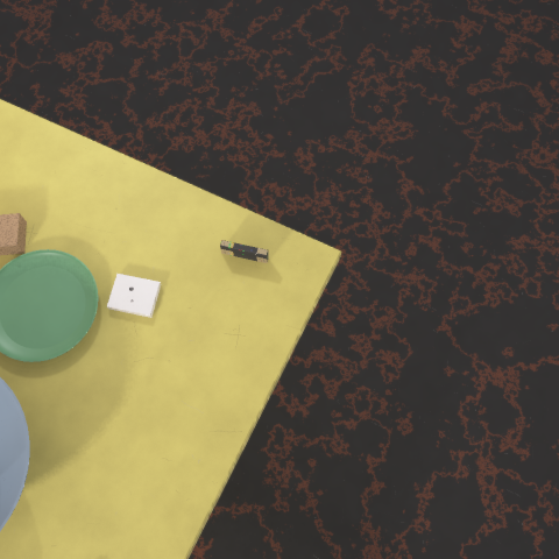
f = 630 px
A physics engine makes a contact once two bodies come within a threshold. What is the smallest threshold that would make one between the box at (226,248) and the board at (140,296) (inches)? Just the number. 4
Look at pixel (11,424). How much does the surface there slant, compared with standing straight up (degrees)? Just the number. 44
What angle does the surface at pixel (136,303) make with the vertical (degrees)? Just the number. 89
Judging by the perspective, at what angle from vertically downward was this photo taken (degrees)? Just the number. 21
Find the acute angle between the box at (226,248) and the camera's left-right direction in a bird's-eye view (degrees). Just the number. 13
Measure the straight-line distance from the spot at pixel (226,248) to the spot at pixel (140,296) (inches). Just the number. 5
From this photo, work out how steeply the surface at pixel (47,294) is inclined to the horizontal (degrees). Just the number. 0
